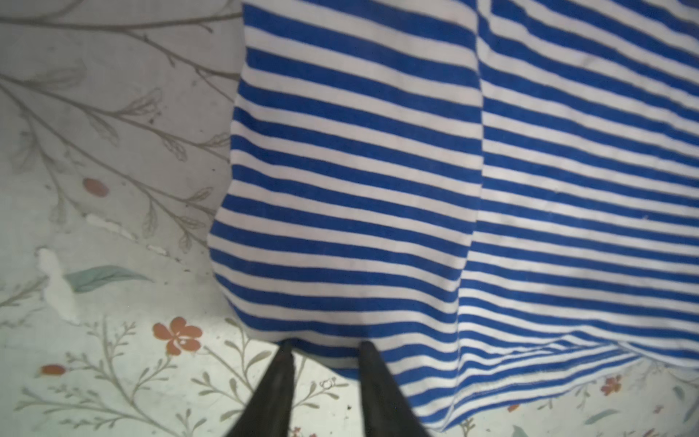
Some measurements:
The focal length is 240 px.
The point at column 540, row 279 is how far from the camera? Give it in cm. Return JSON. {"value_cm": 11.8}
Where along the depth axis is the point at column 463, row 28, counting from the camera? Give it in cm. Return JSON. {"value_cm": 8.0}
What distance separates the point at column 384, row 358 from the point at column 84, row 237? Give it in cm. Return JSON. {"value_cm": 11.5}
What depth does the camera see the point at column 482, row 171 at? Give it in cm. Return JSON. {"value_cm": 9.9}
